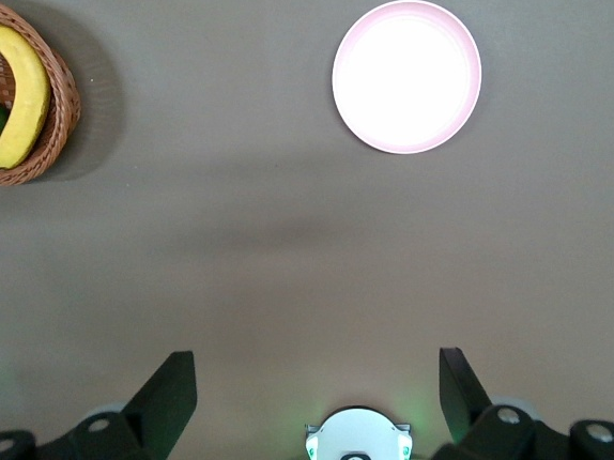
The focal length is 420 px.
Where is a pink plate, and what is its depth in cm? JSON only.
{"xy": [408, 59], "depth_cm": 55.3}
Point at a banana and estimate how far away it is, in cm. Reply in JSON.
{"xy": [22, 128], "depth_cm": 53.7}
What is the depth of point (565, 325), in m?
0.65
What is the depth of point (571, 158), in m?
0.59
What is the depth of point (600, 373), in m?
0.67
